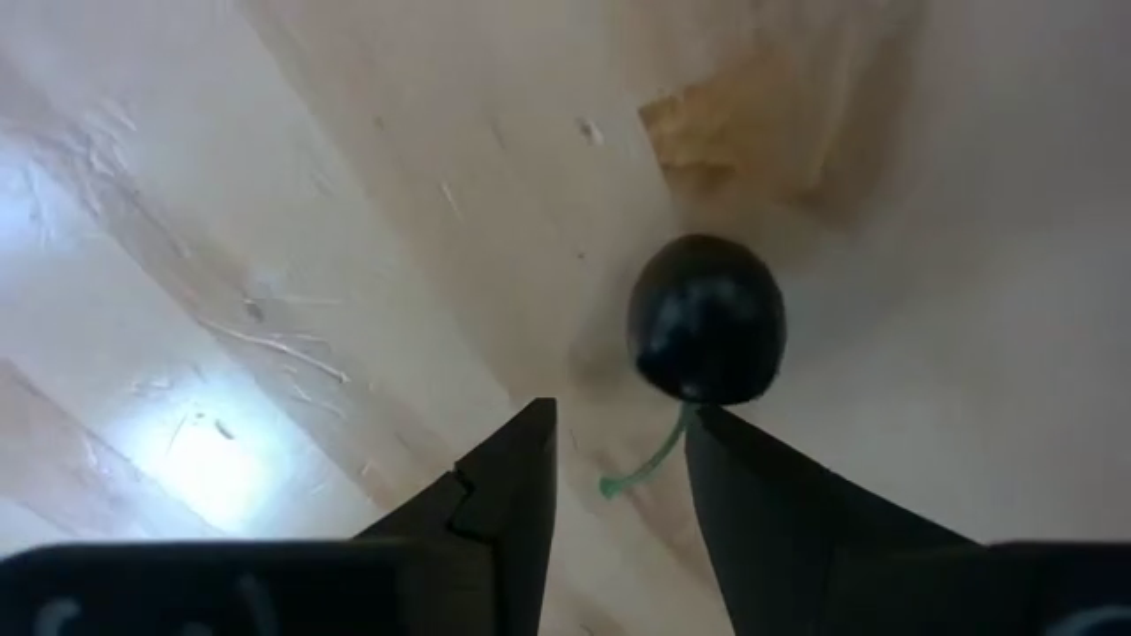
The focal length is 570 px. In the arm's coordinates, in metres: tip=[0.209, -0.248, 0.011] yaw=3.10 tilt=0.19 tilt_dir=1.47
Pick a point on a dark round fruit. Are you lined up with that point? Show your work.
Dark round fruit: pixel (707, 318)
Spot straight below the gripper: (616, 347)
Gap right in the image ≈ 0.015 m
Gap up in the image ≈ 0.019 m
Image right, in the arm's axes = (cos(yaw), sin(yaw)) = (cos(3.10), sin(3.10)) = (-0.999, 0.042)
Image up, in the arm's axes = (-sin(yaw), cos(yaw)) = (-0.042, -0.999)
Move = gap right · image right + gap up · image up = 0.015 · (-0.999, 0.042) + 0.019 · (-0.042, -0.999) = (-0.016, -0.018) m
Target = tip + move = (0.209, -0.248) + (-0.016, -0.018) = (0.193, -0.266) m
Distance to move = √((-0.016)² + (-0.018)²) = 0.024 m
Lined up (within 0.02 m)? 0.024 ≥ 0.02, so no
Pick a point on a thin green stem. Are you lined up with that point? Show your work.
Thin green stem: pixel (651, 465)
Spot straight below the gripper: (616, 347)
Gap right in the image ≈ 0.011 m
Gap up in the image ≈ -0.040 m
Image right, in the arm's axes = (cos(yaw), sin(yaw)) = (cos(3.10), sin(3.10)) = (-0.999, 0.042)
Image up, in the arm's axes = (-sin(yaw), cos(yaw)) = (-0.042, -0.999)
Move = gap right · image right + gap up · image up = 0.011 · (-0.999, 0.042) + (-0.040) · (-0.042, -0.999) = (-0.009, 0.040) m
Target = tip + move = (0.209, -0.248) + (-0.009, 0.040) = (0.200, -0.208) m
Distance to move = √((-0.009)² + 0.040²) = 0.041 m
Lined up (within 0.02 m)? 0.041 ≥ 0.02, so no
